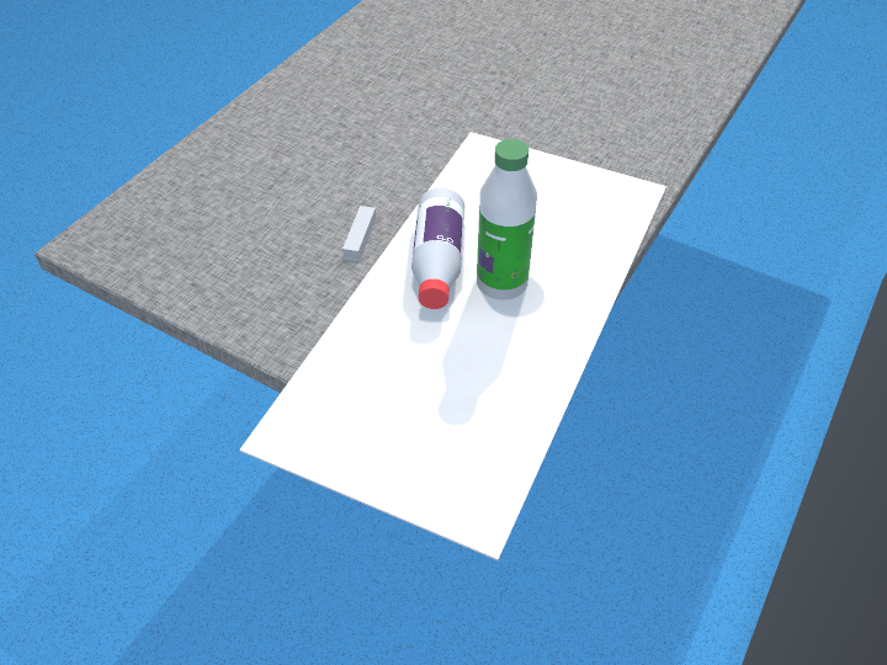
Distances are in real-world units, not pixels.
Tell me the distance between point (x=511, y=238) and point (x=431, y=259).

3.4 inches

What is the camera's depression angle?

50°

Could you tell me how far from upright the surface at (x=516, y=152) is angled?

89°

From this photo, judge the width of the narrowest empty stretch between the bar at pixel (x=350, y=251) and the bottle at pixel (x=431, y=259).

2.0 inches

